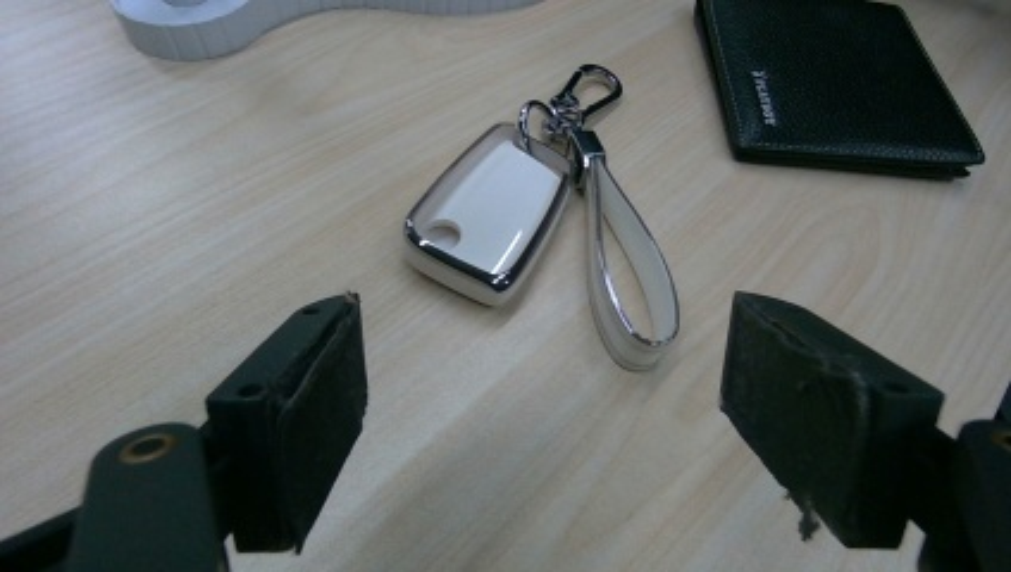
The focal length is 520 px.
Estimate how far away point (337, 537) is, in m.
0.12
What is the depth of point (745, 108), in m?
0.21
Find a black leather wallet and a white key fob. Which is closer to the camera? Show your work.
Black leather wallet: pixel (838, 101), depth ≈ 21.3 cm
White key fob: pixel (478, 225), depth ≈ 16.4 cm
Depths: 16.4 < 21.3
Closer to the camera: white key fob
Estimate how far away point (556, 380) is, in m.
0.15
